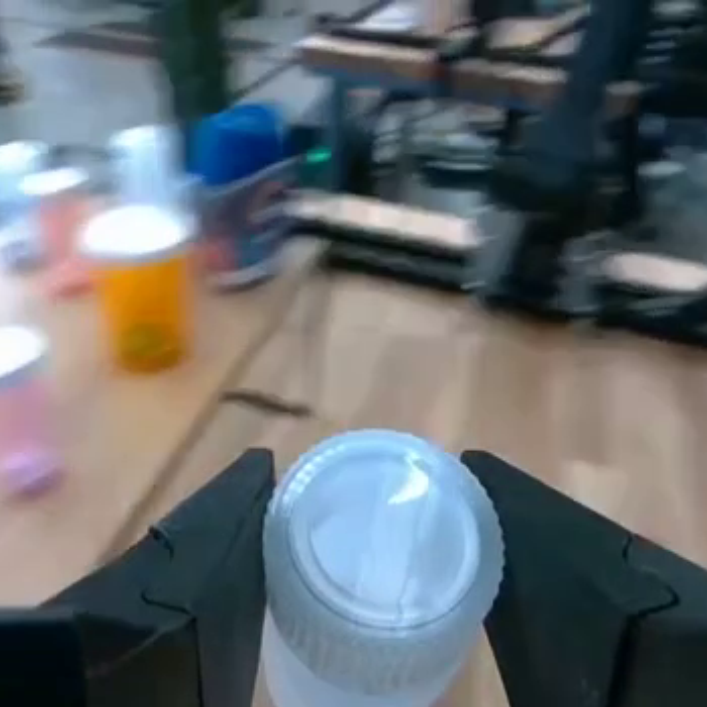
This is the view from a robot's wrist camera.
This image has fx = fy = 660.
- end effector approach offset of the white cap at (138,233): 19.2 cm
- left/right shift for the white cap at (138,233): 9.0 cm to the left
